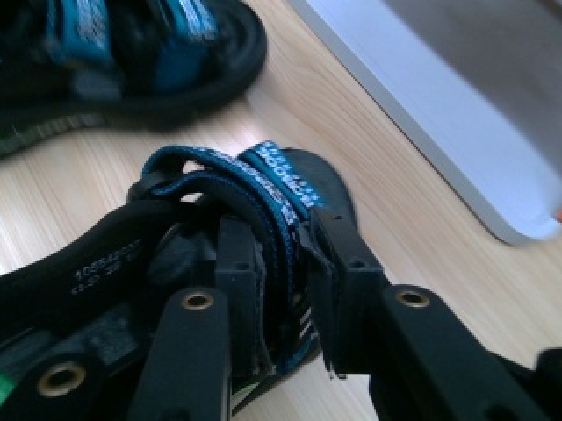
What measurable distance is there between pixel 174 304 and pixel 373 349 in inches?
1.50

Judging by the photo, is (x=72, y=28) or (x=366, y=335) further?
(x=72, y=28)

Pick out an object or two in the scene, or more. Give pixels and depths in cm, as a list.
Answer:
- white two-tier shelf (448, 113): 24.8 cm

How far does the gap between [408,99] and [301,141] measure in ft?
0.249

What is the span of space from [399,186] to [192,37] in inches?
5.55

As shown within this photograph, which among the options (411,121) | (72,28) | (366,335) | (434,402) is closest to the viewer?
(434,402)

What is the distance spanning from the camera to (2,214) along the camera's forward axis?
163mm

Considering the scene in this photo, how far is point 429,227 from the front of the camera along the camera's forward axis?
0.224 m

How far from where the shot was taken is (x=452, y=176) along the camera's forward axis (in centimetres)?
23.5

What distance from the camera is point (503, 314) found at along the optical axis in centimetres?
21.5

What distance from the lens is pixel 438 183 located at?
0.782 feet

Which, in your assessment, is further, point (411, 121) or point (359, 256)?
point (411, 121)

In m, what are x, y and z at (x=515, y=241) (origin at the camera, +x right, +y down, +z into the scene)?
(0.133, 0.018, 0.228)

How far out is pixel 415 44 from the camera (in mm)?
267

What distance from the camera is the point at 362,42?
0.834 ft

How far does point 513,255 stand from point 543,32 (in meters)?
0.193

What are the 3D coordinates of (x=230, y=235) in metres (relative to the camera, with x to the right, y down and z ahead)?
(-0.012, 0.006, 0.091)

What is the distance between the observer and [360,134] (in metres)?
0.237
